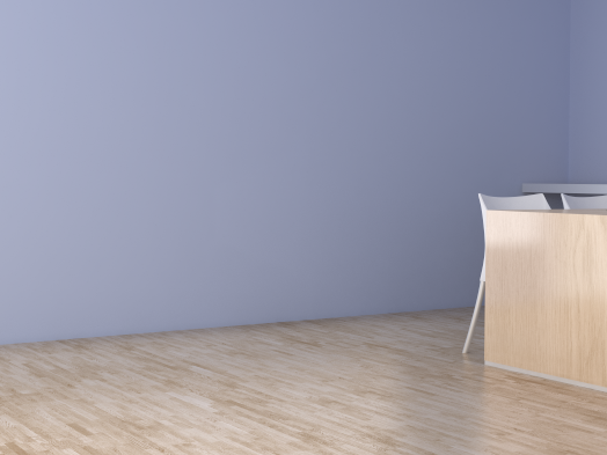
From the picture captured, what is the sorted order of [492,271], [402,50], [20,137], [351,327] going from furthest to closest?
[402,50] → [351,327] → [20,137] → [492,271]

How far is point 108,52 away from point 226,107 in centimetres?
75

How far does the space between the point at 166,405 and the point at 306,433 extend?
26.4 inches

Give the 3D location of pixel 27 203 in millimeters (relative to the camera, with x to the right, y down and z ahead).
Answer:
(-1411, -126, 5323)

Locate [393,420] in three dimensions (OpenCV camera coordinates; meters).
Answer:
(0.32, 0.68, 3.64)

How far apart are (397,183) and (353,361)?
6.60ft

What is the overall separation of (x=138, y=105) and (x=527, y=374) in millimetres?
2549

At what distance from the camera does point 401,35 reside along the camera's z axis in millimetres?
6539

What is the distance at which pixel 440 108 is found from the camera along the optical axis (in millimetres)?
6738

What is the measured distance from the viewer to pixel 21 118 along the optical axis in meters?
5.28

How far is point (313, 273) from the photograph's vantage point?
247 inches

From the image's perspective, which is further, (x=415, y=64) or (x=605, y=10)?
(x=605, y=10)

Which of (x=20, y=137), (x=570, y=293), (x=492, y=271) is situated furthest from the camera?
(x=20, y=137)

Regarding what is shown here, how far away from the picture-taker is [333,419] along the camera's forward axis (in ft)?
12.0

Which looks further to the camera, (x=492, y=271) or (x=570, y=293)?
(x=492, y=271)

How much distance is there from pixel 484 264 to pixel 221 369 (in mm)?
1372

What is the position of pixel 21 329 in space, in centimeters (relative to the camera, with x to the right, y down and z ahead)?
(-144, 52, 534)

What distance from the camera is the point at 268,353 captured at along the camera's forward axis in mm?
5038

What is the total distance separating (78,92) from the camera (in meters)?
5.44

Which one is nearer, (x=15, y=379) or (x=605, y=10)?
(x=15, y=379)

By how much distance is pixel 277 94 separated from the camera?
608 cm

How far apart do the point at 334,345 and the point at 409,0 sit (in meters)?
2.48

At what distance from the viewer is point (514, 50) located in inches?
278
